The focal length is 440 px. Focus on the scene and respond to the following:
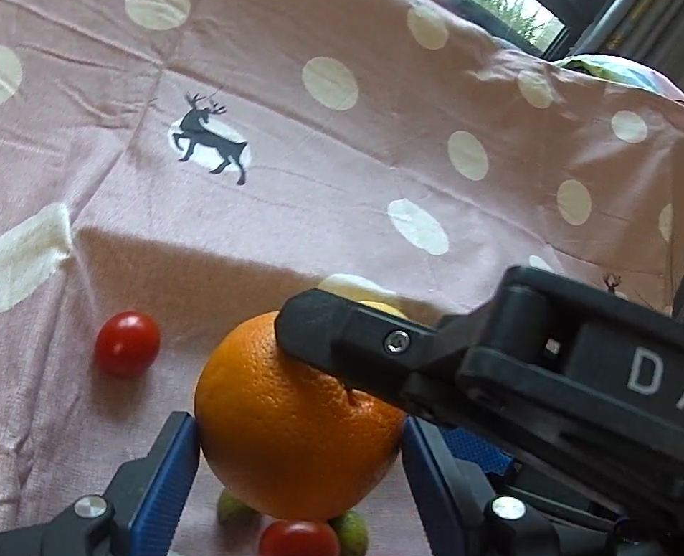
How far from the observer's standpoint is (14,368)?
4.97 inches

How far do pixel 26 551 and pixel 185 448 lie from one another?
0.157 feet

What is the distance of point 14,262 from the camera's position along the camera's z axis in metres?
0.17

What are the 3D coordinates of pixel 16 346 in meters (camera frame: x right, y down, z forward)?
(-0.124, 0.024, 0.133)

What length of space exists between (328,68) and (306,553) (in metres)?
0.44

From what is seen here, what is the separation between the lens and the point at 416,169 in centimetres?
46.9

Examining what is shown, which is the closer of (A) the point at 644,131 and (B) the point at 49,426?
(B) the point at 49,426

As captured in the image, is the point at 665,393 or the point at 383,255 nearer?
the point at 665,393

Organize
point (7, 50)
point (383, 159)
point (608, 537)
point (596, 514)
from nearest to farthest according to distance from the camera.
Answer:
point (608, 537) < point (596, 514) < point (7, 50) < point (383, 159)

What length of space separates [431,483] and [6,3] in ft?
1.43

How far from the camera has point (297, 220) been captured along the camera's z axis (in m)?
0.30

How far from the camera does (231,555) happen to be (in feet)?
0.48

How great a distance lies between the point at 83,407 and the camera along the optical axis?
152 mm

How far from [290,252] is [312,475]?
0.17 meters

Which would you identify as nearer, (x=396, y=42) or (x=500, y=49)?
(x=396, y=42)

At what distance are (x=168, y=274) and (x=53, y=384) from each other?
3.19 inches

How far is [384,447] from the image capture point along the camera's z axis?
4.13 inches

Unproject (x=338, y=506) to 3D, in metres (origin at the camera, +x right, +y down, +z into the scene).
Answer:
(0.000, 0.060, 0.105)

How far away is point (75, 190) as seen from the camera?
0.20m

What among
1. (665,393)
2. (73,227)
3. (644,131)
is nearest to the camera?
(665,393)

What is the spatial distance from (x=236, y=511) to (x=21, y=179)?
0.23 meters

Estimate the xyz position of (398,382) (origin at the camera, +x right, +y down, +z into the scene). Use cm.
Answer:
(1.1, 1.9, 8.0)

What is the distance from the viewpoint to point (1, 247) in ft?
0.57
